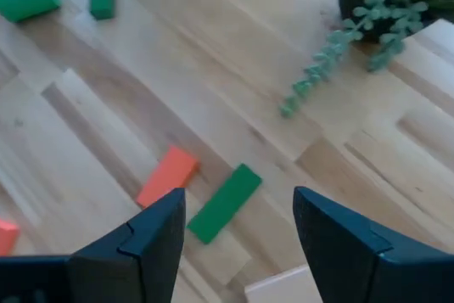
Q: does the green bar near <12, 11> fall within 200 mm of gripper tips
Format: JSON
A: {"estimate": false}
Q: What movement along the gripper's own three axes takes its tips to the green block near <214, 216> (millimetres)? Format: JSON Count right and up and forward as positive.
A: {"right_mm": -13, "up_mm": -85, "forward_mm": 112}
